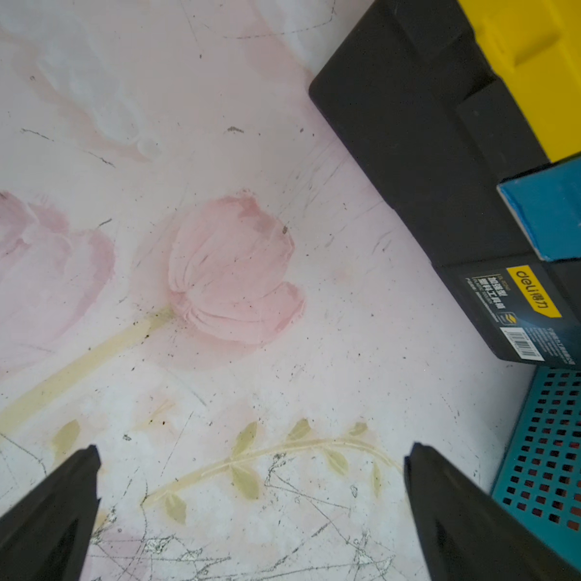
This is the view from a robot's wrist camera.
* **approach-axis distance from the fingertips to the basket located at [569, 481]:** 4 in
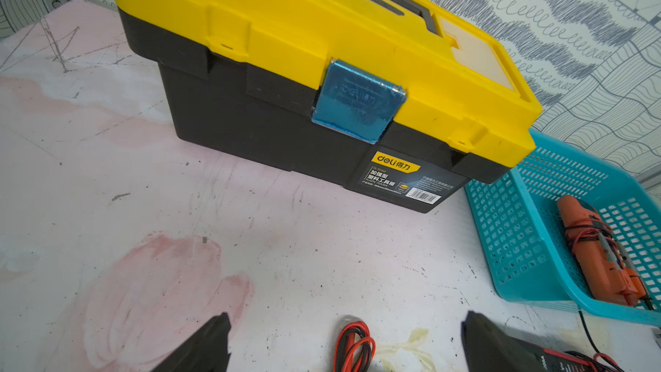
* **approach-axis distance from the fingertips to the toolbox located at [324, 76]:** 6 in
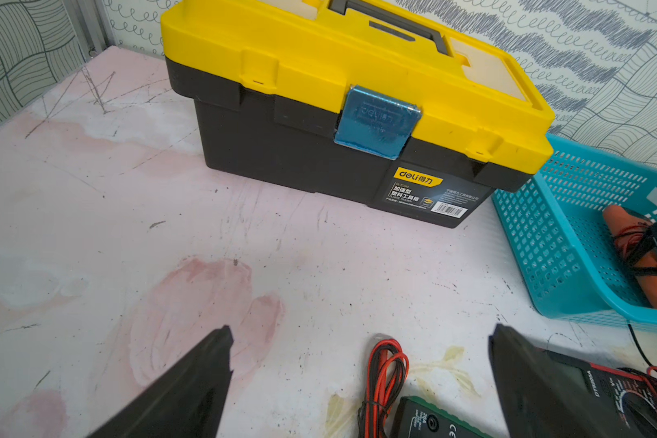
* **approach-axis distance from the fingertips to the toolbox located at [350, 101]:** 7 in
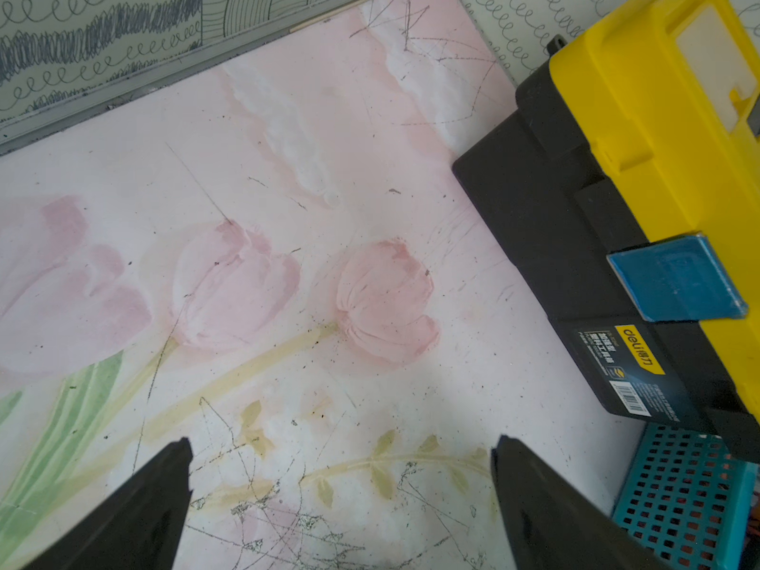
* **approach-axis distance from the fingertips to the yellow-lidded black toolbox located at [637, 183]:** 6 in
